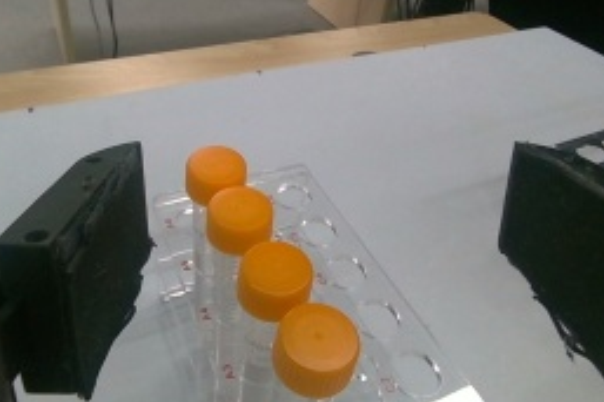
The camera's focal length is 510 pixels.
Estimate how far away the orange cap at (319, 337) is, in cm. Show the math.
True size ≈ 2.2 cm
Edges: (300, 394), (330, 305)
Apparent size = √((330 − 300)² + (394 − 305)²) = 94 px
Distance from the camera = focal length × true size ÷ apparent size = 510 × 2.2 ÷ 94 = 11.9 cm
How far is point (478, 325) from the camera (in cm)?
27.9
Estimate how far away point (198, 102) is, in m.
0.43
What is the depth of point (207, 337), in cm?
18.5
